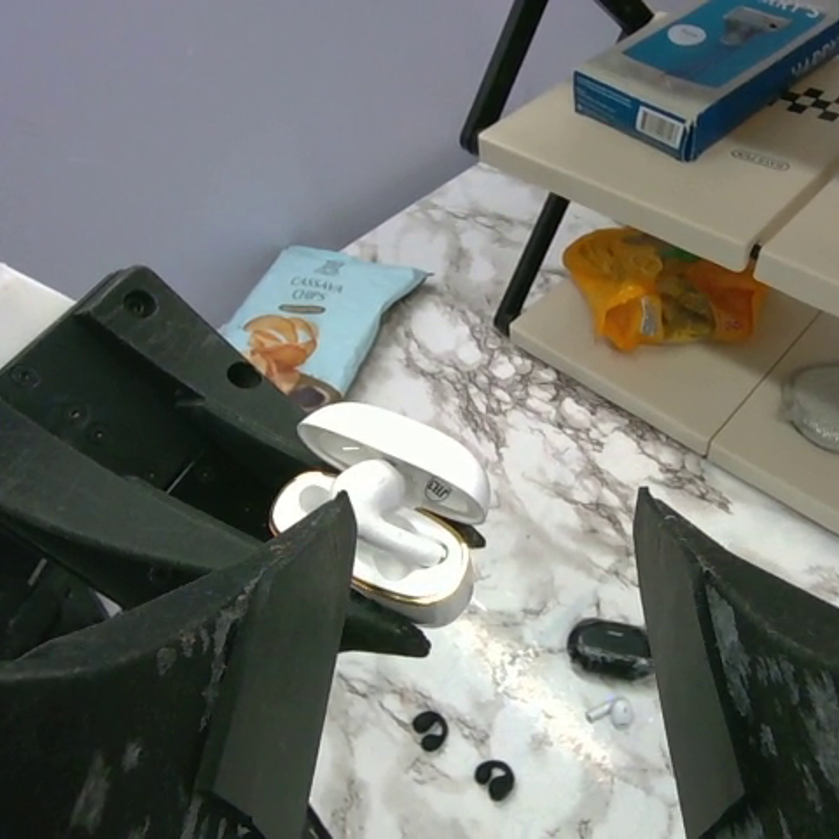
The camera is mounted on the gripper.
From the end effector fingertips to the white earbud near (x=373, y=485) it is 3.1 centimetres.
